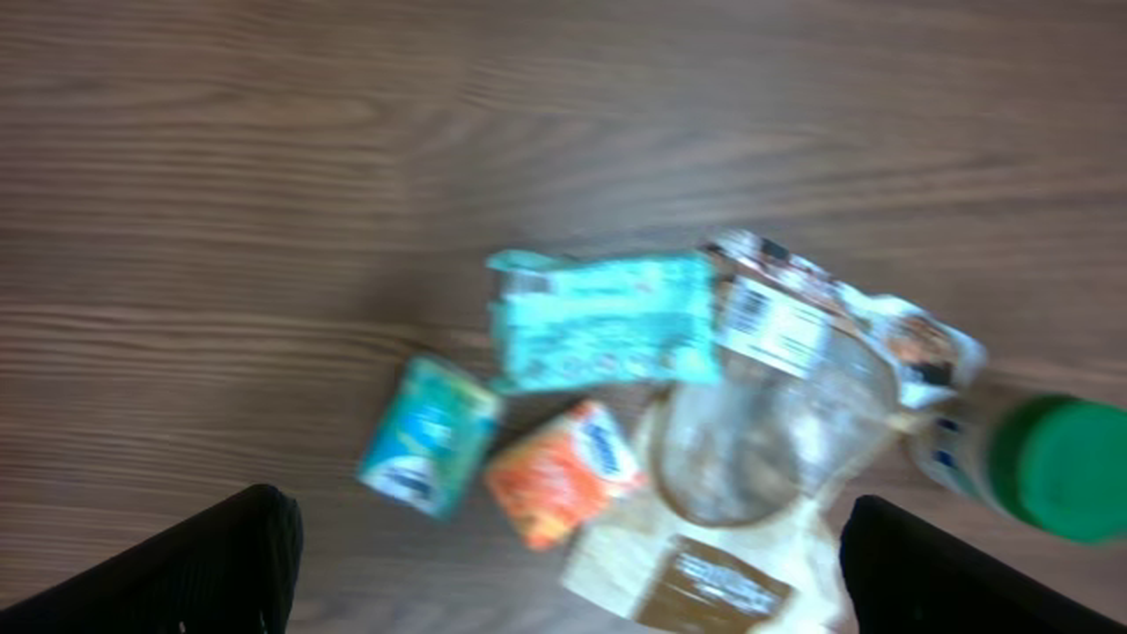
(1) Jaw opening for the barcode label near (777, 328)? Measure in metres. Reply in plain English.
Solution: The real width of the barcode label near (777, 328) is roughly 0.052 metres.
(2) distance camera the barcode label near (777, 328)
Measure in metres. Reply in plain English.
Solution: The distance from the camera to the barcode label near (777, 328) is 0.300 metres.
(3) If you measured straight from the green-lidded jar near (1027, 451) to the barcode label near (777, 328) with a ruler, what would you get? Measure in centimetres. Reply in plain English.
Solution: In the real scene, the green-lidded jar near (1027, 451) and the barcode label near (777, 328) are separated by 12.2 centimetres, point to point.
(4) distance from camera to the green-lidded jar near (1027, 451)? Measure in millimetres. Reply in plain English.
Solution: The depth of the green-lidded jar near (1027, 451) is 258 millimetres.
